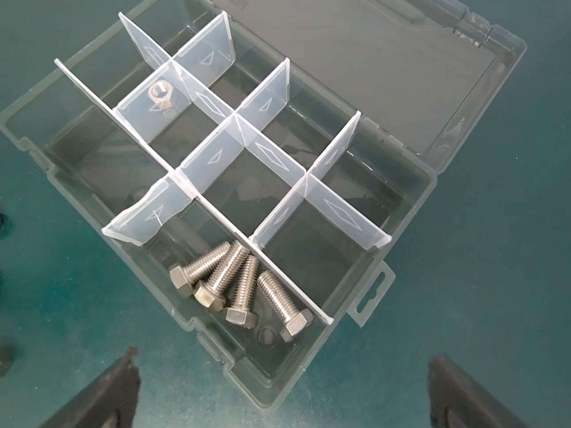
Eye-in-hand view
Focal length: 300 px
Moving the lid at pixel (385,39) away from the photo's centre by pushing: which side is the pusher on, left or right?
left
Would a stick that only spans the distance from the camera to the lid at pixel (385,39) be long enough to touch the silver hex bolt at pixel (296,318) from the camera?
yes
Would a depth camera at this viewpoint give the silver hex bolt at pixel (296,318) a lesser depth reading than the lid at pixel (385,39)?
yes
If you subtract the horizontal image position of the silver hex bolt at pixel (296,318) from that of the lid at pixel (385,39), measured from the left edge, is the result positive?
yes
